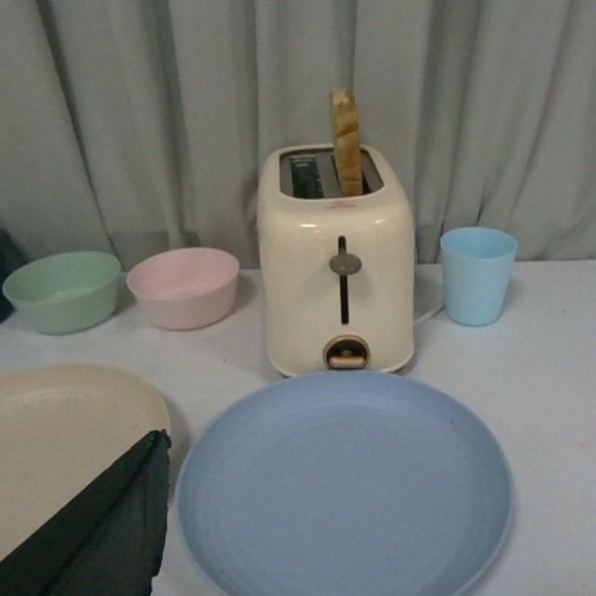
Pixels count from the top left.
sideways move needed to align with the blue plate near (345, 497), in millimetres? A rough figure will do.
left by 3 mm
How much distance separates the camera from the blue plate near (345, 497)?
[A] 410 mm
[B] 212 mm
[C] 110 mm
A
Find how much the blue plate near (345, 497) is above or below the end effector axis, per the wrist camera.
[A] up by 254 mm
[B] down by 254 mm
B
